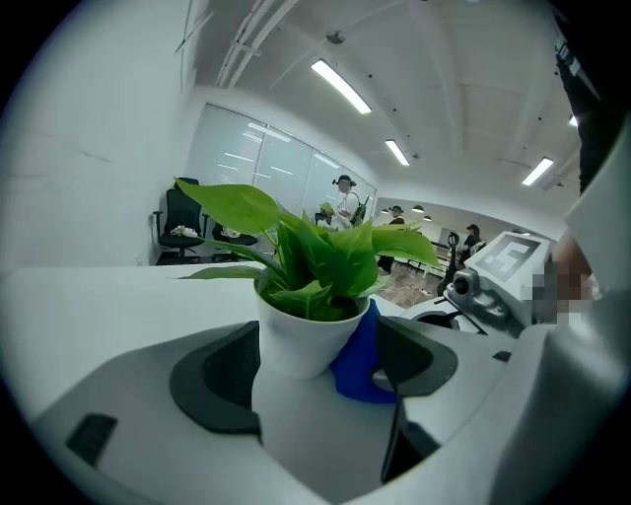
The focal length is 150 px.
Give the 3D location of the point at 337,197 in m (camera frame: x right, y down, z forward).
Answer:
(0.502, -1.339, 3.616)

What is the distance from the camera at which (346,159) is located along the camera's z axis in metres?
3.410

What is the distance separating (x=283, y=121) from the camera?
212.7cm

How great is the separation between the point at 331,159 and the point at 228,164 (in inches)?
88.42

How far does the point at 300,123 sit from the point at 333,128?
3.019 ft

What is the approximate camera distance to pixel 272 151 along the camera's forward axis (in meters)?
2.237

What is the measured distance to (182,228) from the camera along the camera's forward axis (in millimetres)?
1415

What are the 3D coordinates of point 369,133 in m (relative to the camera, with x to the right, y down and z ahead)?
(1.366, -3.117, 3.246)

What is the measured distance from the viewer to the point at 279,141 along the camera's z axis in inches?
88.22

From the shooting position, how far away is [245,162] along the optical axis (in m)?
2.028

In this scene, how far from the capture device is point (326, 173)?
3.150m

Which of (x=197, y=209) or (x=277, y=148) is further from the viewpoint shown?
(x=277, y=148)

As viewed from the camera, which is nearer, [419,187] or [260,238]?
[260,238]

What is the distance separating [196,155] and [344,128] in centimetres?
319.8

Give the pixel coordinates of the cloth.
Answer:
(360,360)

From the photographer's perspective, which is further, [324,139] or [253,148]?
[324,139]

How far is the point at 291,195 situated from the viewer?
2.762 m

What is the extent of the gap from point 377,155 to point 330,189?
7.608 feet
